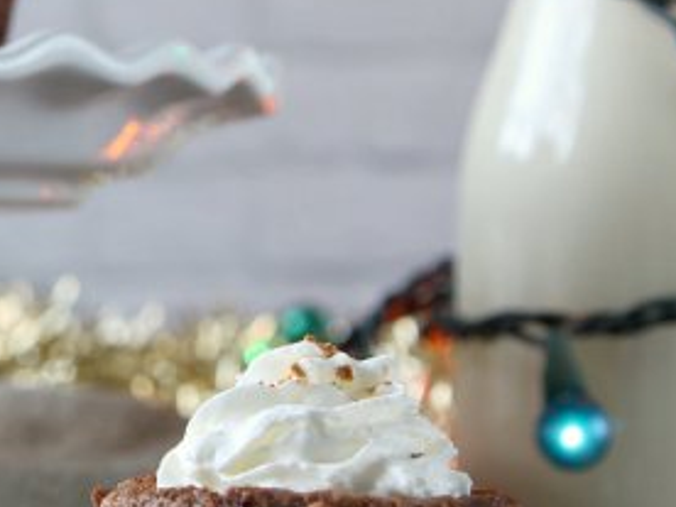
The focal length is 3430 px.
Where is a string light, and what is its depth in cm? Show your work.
Location: (569, 412)
Edges: (554, 329), (581, 469)
Size in pixels = √((581 − 554)² + (469 − 329)²) = 143 px
Actual size ≈ 2.7 cm
Distance = focal length × actual size ÷ size in pixels = 3430 × 2.7 ÷ 143 = 64.8 cm
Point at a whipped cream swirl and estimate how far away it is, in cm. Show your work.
Location: (314, 432)
Edges: (187, 427), (451, 442)
Size in pixels = √((451 − 187)² + (442 − 427)²) = 264 px
Actual size ≈ 3.9 cm
Distance = focal length × actual size ÷ size in pixels = 3430 × 3.9 ÷ 264 = 50.7 cm
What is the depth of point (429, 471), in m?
0.503
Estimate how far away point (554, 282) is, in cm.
65.2
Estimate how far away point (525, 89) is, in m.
0.667
